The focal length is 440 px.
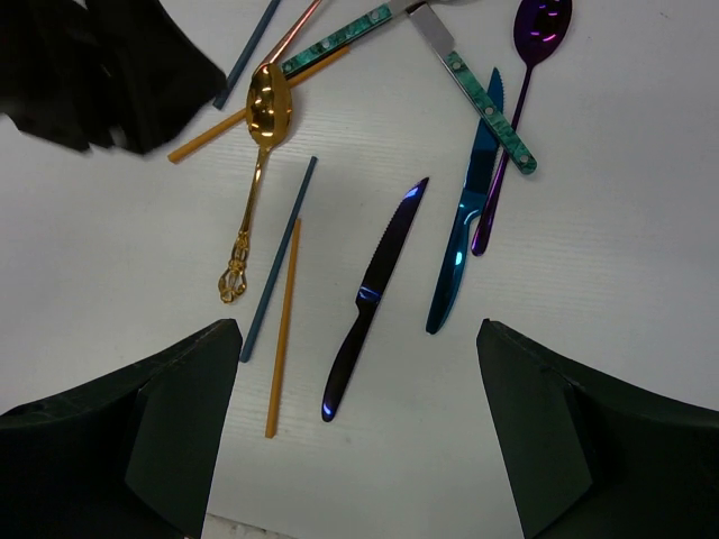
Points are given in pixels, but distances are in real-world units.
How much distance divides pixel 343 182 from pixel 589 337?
226 mm

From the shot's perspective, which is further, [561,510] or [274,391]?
[274,391]

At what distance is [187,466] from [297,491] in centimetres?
30.0

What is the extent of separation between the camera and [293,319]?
375mm

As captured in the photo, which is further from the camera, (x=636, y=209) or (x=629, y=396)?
(x=636, y=209)

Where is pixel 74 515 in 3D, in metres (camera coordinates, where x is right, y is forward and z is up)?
(-0.044, 0.068, -0.039)

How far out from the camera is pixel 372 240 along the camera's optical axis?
363 millimetres

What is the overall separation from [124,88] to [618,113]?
32.9 cm

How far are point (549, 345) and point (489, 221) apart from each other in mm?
104

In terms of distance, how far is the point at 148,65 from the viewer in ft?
0.661

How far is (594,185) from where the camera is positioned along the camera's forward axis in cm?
33.0

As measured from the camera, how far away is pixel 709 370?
12.25 inches

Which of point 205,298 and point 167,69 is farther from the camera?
point 205,298

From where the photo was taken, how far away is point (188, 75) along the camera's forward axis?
22.9 cm

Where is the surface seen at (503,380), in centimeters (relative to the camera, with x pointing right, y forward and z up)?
(4.0, 12.0, -3.1)

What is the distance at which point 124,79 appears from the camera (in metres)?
0.183

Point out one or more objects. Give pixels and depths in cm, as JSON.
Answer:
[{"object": "purple spoon", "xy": [530, 63], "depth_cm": 33.9}, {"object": "blue knife", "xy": [463, 236], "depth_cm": 34.6}]

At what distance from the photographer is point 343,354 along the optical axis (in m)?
0.363
